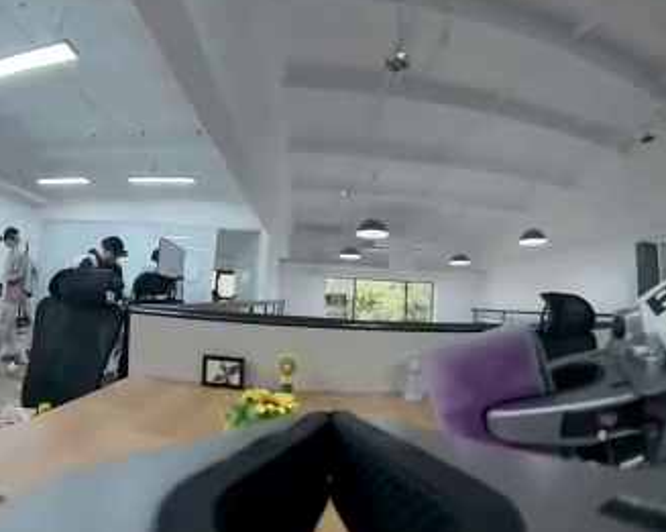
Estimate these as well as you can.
[request] What's the depth of pixel (324, 94) in this frame?
Options: 6.56 meters | 3.59 meters
[reply] 3.59 meters
[request] What's the depth of pixel (223, 82) in this frame?
Options: 0.54 meters | 0.32 meters | 1.52 meters | 0.90 meters
[reply] 1.52 meters
[request] What's the depth of pixel (104, 113) in this frame?
Options: 3.38 meters | 5.38 meters
[reply] 3.38 meters
[request] What's the depth of pixel (400, 206) in this frame?
Options: 27.12 meters | 2.90 meters | 6.12 meters | 12.88 meters
[reply] 6.12 meters
